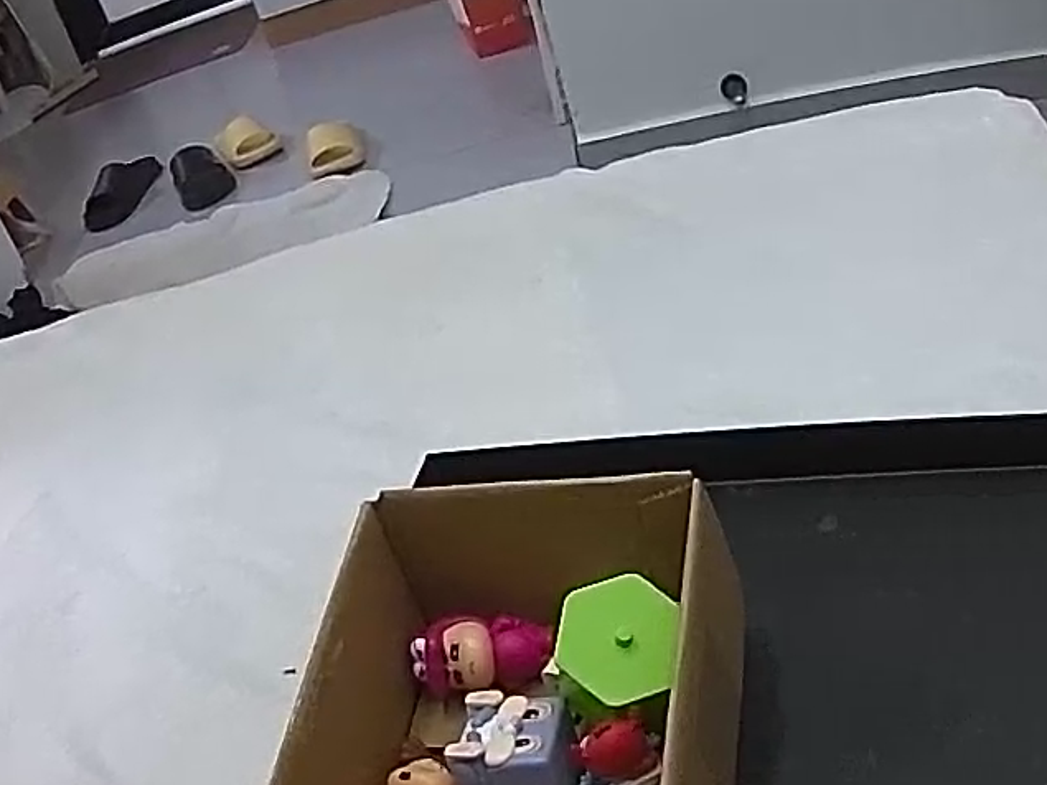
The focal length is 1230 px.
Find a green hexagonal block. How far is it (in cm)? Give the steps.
Position in the image: (615, 640)
Opposite edges: (607, 707), (629, 572)
Apparent size = sqrt((629 - 607)**2 + (707 - 572)**2) = 137 px
Actual size ~ 5.9 cm
Depth = focal length * actual size / apparent size = 1230 * 5.9 / 137 = 53.0 cm
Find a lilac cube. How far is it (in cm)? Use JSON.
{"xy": [513, 764], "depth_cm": 50.6}
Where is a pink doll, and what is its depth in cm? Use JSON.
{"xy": [470, 648], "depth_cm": 56.6}
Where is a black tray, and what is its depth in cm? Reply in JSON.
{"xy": [980, 698], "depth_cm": 53.2}
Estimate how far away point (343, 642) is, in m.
0.537
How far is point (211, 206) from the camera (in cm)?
224.0
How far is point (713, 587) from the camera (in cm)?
51.6
